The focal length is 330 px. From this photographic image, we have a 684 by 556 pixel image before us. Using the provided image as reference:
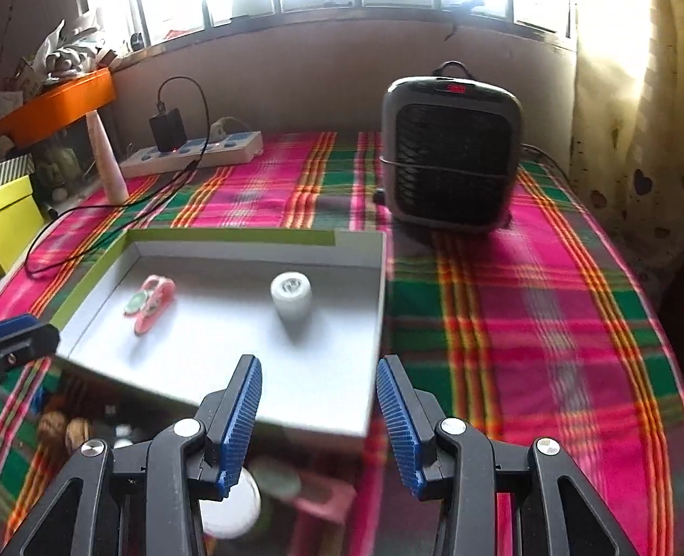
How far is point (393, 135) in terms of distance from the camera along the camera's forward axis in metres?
0.246

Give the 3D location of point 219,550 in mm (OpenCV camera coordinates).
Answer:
(-57, 136, 113)

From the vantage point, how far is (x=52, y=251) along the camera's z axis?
31.6 centimetres

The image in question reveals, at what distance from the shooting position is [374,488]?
0.141 m

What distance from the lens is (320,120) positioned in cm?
54.8

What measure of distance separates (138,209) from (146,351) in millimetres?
256

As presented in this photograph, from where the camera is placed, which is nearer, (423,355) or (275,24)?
(423,355)

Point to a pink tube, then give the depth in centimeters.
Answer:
(107, 163), 34.9 centimeters

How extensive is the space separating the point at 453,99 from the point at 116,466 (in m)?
0.277

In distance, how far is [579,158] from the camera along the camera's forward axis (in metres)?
0.507

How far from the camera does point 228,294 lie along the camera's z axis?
0.800 ft

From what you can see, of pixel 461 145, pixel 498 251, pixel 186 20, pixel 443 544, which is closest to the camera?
pixel 443 544

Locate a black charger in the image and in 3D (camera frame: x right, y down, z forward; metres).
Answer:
[167, 129], at (-0.272, -0.239, 0.433)

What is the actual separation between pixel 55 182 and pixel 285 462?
66.3 centimetres

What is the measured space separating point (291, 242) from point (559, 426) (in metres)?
0.230

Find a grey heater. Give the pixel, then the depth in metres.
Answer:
(450,147), 0.233 metres

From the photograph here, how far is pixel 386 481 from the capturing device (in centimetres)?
14.3

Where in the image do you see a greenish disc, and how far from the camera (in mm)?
[277,482], 127 mm

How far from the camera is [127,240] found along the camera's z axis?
0.267m

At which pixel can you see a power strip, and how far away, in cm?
[190, 155], 43.5 cm

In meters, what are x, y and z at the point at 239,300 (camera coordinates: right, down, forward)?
(-0.076, 0.017, 0.238)

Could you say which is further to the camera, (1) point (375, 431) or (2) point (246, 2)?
(2) point (246, 2)
